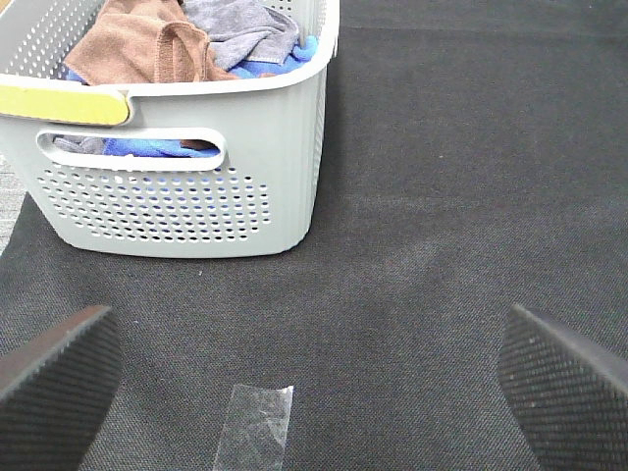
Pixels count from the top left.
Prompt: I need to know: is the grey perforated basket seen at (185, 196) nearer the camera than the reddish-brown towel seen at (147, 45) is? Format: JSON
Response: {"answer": true}

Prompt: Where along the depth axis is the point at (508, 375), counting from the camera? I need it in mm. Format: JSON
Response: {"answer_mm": 118}

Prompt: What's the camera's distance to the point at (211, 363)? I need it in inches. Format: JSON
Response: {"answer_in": 14.6}

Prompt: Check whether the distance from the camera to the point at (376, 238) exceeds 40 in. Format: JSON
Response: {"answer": false}

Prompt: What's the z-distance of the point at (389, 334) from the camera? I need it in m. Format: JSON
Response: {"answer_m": 0.387}

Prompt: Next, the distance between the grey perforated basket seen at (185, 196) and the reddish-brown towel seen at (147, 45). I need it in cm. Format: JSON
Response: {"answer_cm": 18.4}

